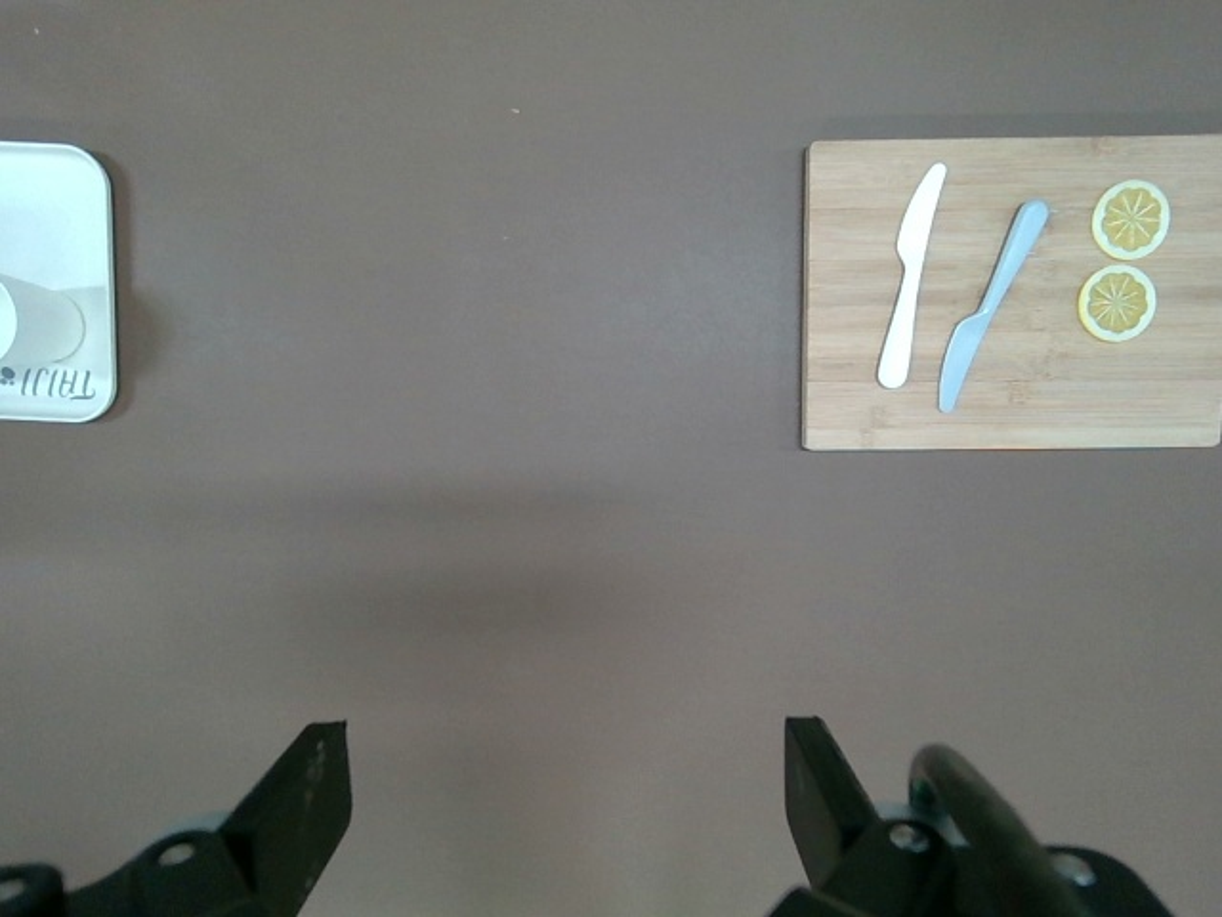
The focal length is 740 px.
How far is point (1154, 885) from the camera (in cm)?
63.7
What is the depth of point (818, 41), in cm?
56.8
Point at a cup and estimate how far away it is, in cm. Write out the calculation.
Pixel: (41, 319)
Edges: (42, 287), (42, 363)
Span in pixels = 363 - 287 = 76 px
True span ≈ 6.2 cm
Distance = focal length * true span / span in pixels = 740 * 6.2 / 76 = 60.4 cm
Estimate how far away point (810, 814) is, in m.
0.129
